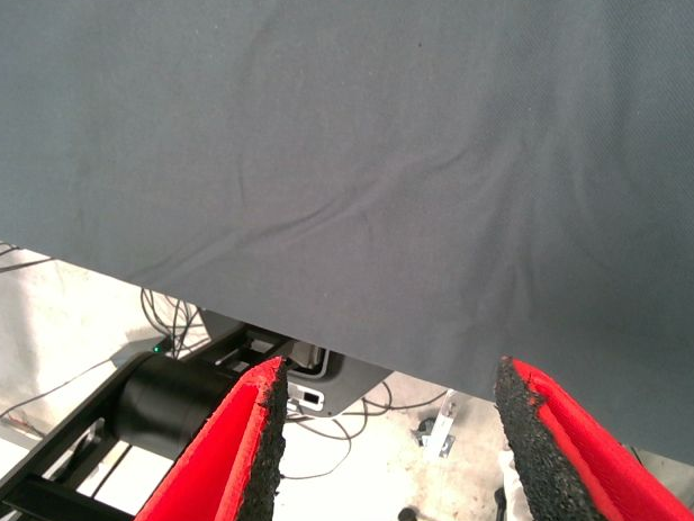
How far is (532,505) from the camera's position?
0.08 meters

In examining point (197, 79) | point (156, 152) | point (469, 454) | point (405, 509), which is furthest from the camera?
point (405, 509)

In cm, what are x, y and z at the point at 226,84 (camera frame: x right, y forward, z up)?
(-6.4, 23.4, 9.4)

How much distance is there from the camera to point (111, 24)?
0.24 meters

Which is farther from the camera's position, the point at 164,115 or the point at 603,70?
the point at 164,115

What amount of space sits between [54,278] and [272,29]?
1.98 meters

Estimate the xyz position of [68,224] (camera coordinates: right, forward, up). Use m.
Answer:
(-0.195, 0.303, 0.025)

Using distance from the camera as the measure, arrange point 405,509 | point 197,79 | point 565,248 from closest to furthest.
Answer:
point 565,248
point 197,79
point 405,509

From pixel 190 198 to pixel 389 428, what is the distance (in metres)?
1.45

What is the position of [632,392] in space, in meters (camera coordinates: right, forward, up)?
(0.154, 0.227, -0.071)

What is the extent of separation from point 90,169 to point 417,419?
1.41 m

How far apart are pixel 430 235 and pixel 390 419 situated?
1.42 metres

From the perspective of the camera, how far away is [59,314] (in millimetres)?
1873

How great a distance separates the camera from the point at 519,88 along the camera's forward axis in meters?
0.19

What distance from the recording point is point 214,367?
634mm

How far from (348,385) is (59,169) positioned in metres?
0.87

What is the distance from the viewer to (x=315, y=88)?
0.725ft

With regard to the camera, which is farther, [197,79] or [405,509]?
[405,509]

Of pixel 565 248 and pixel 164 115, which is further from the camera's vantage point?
pixel 164 115

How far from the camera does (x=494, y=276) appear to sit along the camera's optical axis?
0.750 feet

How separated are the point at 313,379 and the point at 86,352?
137.7 cm

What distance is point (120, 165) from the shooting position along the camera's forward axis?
273 millimetres

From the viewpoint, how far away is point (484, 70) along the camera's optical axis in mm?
196
